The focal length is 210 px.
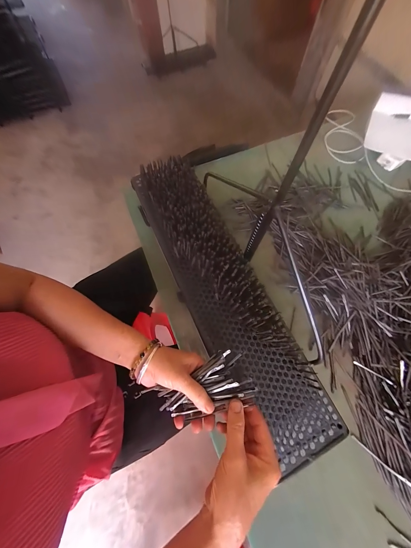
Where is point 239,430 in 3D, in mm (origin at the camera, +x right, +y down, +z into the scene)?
(40, 184, 247)

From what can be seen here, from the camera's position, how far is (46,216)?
130.9 cm

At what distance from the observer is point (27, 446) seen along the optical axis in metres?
0.207

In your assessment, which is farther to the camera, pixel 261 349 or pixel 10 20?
pixel 10 20

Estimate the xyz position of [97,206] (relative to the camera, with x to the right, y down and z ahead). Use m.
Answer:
(-0.678, -0.432, 1.296)

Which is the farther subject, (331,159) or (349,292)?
(331,159)

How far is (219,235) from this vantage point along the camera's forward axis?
0.383 m

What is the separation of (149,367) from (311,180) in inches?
23.94

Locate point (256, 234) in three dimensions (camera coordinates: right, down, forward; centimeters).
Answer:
(8.3, -6.7, 33.3)

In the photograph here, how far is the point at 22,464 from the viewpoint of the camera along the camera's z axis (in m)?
0.199

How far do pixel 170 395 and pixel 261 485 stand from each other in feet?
0.451

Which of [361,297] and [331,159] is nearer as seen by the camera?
[361,297]

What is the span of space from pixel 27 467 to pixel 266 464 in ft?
0.789

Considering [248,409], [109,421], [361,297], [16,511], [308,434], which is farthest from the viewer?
[361,297]

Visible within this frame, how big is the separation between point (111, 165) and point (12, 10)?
101.5cm

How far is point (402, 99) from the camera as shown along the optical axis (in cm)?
57.3

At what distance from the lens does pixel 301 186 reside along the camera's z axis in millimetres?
564

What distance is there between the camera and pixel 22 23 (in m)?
1.318

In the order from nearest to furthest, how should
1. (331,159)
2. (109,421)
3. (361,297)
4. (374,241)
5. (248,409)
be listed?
(248,409) < (109,421) < (361,297) < (374,241) < (331,159)

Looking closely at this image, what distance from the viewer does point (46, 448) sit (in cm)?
22.1

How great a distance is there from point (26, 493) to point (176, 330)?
10.59 inches

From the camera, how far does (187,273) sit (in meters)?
0.390
